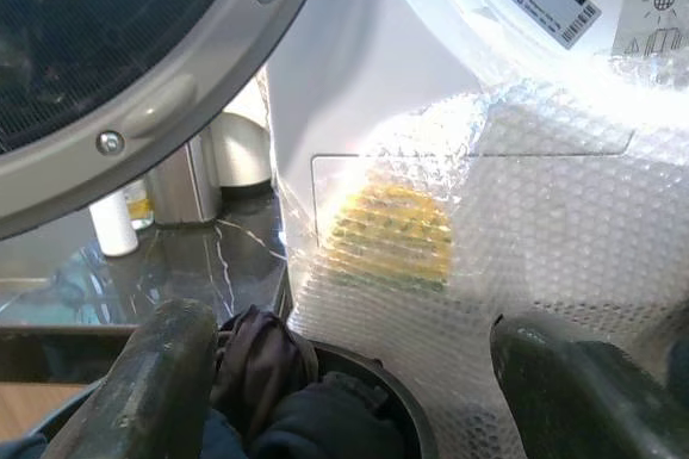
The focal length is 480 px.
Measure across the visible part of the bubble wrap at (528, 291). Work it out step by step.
True span ≈ 22.8 cm
Endpoints: (332, 216), (656, 340)
Span in pixels = sqrt((656 - 332)^2 + (340 - 216)^2) = 347 px
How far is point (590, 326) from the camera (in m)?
0.308
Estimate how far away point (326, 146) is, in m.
0.279
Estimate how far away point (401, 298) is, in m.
0.311
